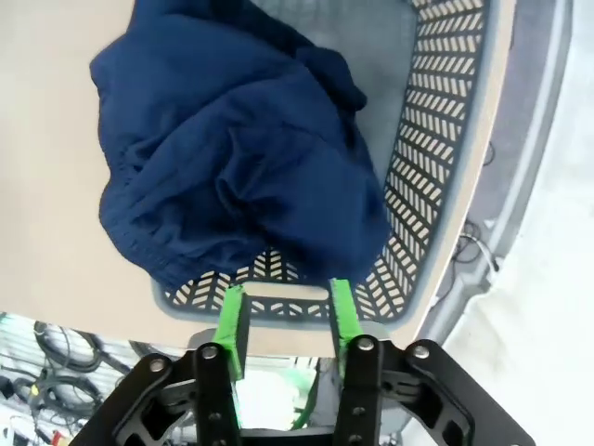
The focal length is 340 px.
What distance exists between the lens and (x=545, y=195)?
4.006 ft

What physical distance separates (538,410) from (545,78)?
4.818 ft

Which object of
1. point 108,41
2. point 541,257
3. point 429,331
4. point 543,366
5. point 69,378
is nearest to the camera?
point 108,41

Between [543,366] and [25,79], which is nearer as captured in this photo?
[25,79]

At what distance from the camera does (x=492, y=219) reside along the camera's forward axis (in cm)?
146.2

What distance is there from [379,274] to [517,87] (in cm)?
138.9

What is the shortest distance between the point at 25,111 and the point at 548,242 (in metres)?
1.687

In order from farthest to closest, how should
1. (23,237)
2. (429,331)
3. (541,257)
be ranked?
(429,331), (541,257), (23,237)

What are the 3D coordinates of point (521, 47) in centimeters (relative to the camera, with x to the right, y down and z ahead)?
(98.0, -80.2, 106.9)

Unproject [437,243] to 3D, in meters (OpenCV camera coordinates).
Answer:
(0.112, 0.009, 0.251)

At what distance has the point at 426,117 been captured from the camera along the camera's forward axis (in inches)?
10.47

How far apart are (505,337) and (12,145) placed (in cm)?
173.1

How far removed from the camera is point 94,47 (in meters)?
0.262

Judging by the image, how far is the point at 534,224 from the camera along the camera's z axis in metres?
1.280

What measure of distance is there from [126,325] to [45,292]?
138 mm

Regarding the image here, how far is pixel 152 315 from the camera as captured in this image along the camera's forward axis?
41.9 centimetres

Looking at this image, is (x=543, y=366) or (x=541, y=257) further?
(x=541, y=257)

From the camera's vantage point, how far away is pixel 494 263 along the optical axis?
1.487 m

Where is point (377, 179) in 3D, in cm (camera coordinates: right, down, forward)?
(7.9, -5.1, 32.0)

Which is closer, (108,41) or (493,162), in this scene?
(108,41)

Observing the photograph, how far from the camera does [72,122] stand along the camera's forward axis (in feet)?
0.968

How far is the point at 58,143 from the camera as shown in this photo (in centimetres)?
30.3

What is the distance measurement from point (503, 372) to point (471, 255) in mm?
610
